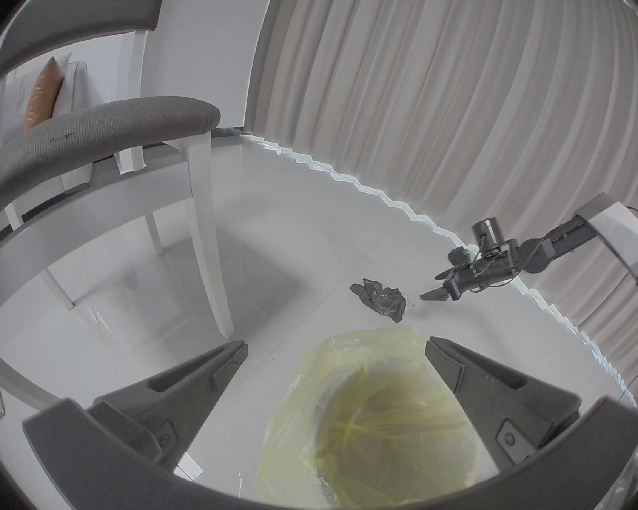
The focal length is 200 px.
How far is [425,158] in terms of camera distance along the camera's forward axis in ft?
3.364

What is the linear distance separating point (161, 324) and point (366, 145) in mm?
1427

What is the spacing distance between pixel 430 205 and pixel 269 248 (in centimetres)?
104.3

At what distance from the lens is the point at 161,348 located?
1.149ft

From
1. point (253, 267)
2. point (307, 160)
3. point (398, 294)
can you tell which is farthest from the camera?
point (307, 160)

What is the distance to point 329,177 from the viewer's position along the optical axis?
53.21 inches

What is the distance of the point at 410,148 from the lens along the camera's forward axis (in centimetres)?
104.1

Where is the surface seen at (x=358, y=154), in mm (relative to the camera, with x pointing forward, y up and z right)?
(1269, 717, 275)

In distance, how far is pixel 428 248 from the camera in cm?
94.2

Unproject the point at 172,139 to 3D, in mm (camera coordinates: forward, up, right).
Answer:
(122, 91, -120)

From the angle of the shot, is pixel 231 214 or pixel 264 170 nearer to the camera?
pixel 231 214

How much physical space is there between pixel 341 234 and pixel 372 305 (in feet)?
1.228

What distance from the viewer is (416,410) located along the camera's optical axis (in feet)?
0.762

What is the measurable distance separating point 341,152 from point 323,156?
177 mm

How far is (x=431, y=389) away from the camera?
0.720 ft

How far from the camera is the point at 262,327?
46.1cm

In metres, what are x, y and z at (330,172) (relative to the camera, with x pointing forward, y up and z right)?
(1.445, 0.645, 0.089)

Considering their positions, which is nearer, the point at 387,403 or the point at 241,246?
the point at 387,403

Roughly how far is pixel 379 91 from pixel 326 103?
1.327 ft

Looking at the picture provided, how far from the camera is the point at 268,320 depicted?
482 mm

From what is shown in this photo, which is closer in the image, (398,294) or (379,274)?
(398,294)

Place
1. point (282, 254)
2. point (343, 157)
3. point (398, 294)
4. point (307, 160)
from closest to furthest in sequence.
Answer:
1. point (398, 294)
2. point (282, 254)
3. point (343, 157)
4. point (307, 160)

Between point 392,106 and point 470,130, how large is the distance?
487 millimetres
